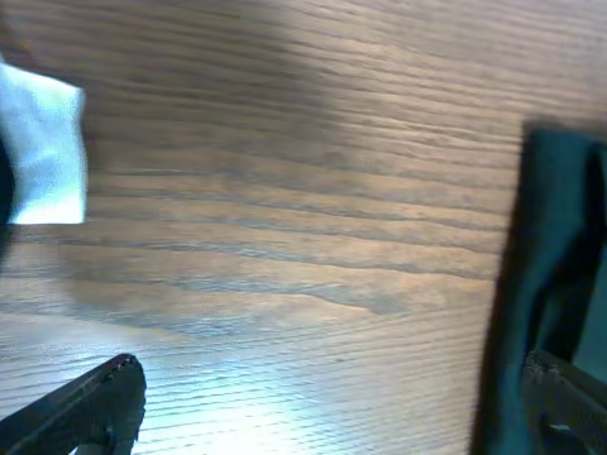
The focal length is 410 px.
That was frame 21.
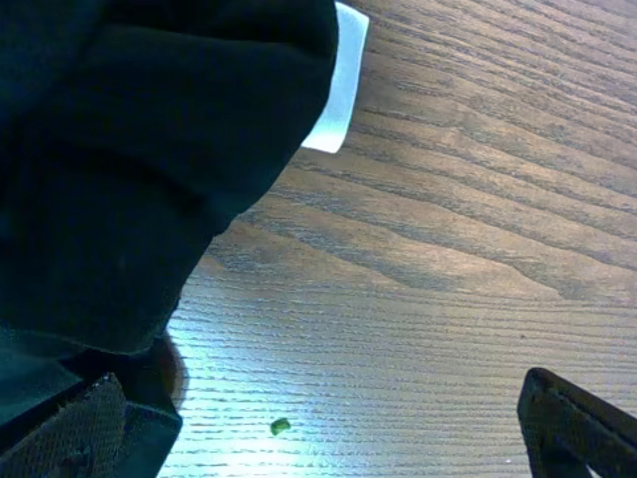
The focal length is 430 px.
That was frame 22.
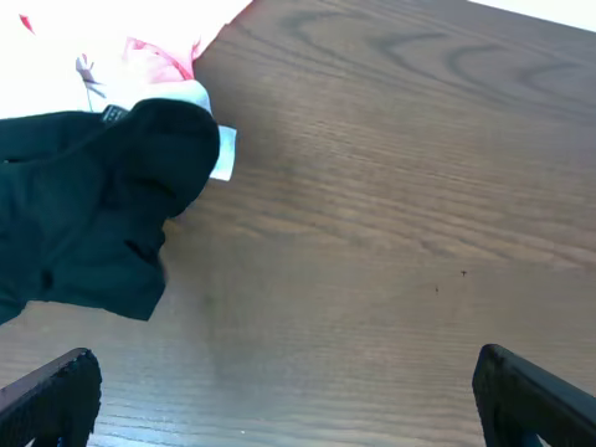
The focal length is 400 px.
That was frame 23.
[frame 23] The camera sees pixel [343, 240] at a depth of 403 millimeters.
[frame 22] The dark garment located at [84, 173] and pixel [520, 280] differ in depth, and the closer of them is the dark garment located at [84, 173].
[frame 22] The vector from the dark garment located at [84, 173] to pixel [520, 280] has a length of 186 millimeters.
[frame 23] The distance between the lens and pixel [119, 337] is 326 millimeters.
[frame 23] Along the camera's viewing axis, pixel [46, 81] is 334 millimeters out.
